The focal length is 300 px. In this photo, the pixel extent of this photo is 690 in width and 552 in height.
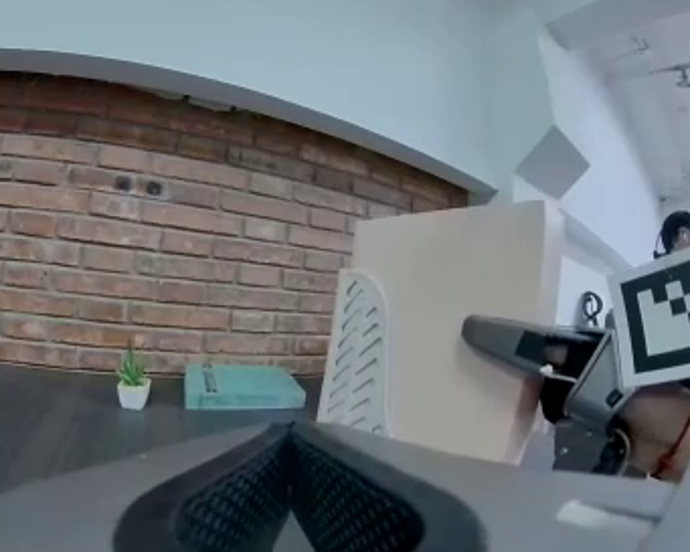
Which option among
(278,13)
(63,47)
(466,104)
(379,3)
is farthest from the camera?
(466,104)

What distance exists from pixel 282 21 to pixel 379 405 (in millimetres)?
825

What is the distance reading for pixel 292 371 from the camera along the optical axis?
80.6cm

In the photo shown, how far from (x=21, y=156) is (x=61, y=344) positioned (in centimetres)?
44.0

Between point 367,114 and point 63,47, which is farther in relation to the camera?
point 367,114

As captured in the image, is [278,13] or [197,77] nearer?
[197,77]

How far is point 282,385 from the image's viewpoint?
656 mm

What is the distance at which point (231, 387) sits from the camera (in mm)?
583

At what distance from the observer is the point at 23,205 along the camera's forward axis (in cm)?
43.4

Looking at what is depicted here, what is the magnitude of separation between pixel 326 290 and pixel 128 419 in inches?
22.80

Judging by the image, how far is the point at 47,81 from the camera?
424mm

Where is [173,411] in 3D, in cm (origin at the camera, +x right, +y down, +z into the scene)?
(-31.6, 25.9, 48.7)

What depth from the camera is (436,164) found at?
3.009 ft

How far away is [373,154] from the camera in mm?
914

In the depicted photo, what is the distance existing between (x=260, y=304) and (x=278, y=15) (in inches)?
28.60

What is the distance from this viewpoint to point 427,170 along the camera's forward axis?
0.970 meters

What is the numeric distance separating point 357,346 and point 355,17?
2.887 ft

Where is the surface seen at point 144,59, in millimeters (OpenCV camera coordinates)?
(-380, -438, 448)

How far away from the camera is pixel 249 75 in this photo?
56.9cm

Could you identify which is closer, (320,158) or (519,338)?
(519,338)

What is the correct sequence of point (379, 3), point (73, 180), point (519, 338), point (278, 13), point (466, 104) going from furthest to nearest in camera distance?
point (466, 104) → point (379, 3) → point (278, 13) → point (73, 180) → point (519, 338)

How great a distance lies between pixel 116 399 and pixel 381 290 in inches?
21.25

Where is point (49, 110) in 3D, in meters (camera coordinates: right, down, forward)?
(-0.643, -0.383, 0.440)
